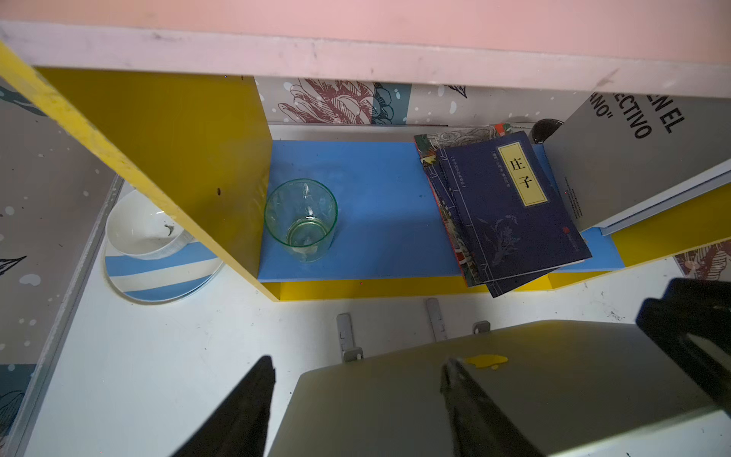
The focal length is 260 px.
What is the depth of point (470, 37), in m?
0.081
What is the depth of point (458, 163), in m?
0.368
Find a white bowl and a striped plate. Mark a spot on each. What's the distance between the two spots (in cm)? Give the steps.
White bowl: at (146, 235), depth ≈ 43.0 cm
Striped plate: at (153, 281), depth ≈ 41.8 cm
Gap across the image ≈ 7.3 cm
Depth gap = 43.0 - 41.8 = 1.2 cm
Straight-line distance = √(gap across the image² + depth gap²) = √(7.3² + 1.2²) = 7.4 cm
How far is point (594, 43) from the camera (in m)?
0.086
